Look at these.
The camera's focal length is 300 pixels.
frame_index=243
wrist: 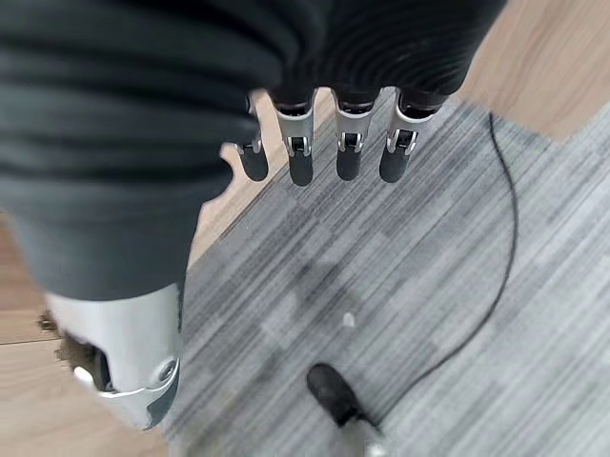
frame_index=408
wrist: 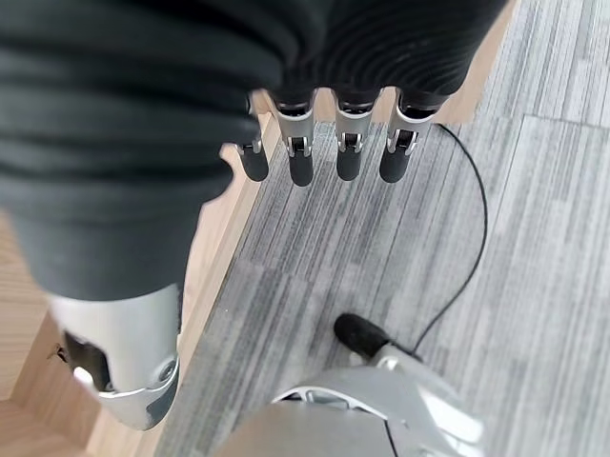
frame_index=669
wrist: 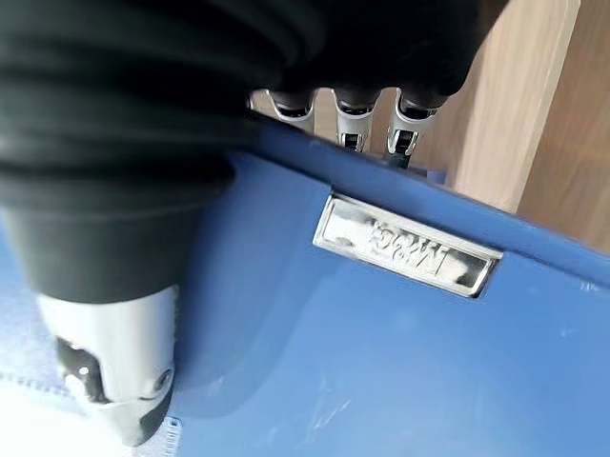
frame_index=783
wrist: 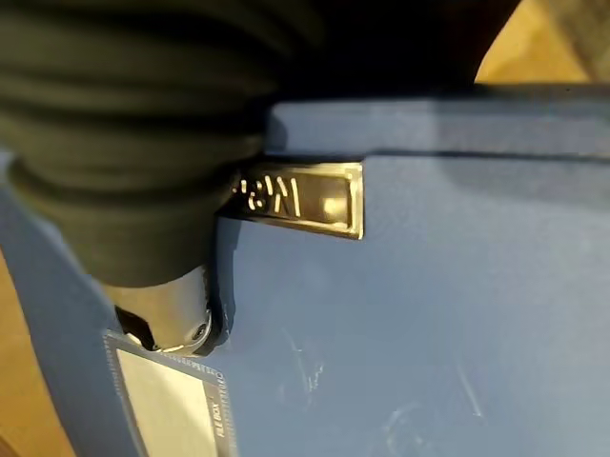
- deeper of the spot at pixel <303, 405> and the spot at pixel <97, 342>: spot at pixel <97, 342>
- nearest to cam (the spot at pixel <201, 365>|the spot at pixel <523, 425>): spot at pixel <523, 425>
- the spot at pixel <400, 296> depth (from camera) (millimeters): 77
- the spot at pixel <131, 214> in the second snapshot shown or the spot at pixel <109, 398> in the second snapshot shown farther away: spot at pixel <109, 398> in the second snapshot shown
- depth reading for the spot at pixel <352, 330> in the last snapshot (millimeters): 87
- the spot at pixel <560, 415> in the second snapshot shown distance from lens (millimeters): 499
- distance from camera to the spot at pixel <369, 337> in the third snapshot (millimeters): 101
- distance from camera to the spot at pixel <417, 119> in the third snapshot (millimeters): 124
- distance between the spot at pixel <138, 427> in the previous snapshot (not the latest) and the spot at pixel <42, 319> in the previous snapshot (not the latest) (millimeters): 51
